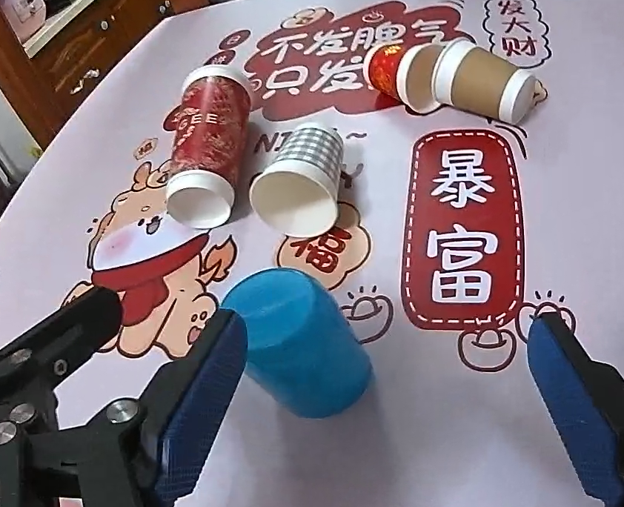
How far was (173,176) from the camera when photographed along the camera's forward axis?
0.398 metres

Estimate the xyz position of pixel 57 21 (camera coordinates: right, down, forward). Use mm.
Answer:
(-976, -795, 1318)

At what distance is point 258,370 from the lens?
0.242 metres

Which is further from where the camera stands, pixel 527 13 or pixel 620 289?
pixel 527 13

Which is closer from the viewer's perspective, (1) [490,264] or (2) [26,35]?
(1) [490,264]

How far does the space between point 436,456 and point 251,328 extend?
5.46 inches

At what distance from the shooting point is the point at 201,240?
428 mm

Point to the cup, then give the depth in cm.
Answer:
(303, 348), 23.1 cm

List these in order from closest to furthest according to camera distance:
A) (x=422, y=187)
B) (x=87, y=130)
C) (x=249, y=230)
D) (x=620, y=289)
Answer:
(x=620, y=289)
(x=422, y=187)
(x=249, y=230)
(x=87, y=130)

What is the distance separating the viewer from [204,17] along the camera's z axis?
2.671ft

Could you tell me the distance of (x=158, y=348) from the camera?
0.370 m

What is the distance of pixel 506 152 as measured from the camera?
1.239 feet

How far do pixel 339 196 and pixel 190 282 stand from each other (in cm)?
15.6

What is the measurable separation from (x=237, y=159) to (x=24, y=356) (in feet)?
1.136

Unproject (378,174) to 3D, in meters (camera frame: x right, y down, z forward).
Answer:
(0.060, -0.072, 0.410)

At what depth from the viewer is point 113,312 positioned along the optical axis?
0.487ft

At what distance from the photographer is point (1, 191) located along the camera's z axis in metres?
1.397

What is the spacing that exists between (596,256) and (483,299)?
9.5cm
